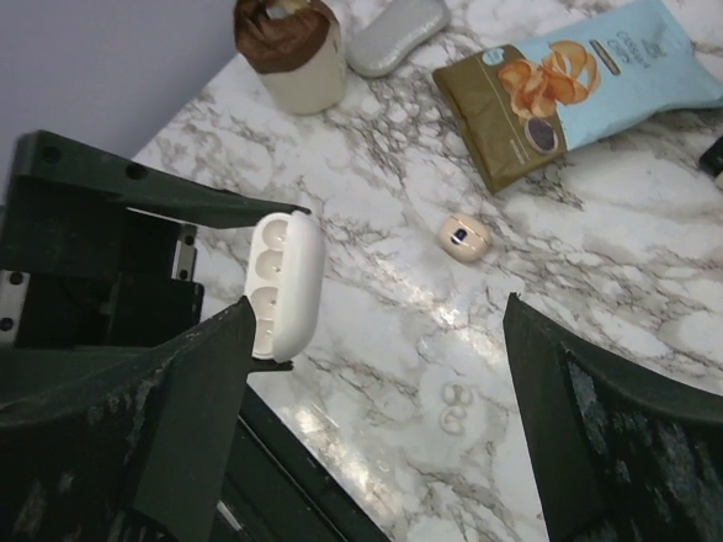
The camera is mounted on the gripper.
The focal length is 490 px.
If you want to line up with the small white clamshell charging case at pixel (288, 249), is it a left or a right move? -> Left
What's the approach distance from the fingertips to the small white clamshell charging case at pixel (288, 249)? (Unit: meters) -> 0.058 meters
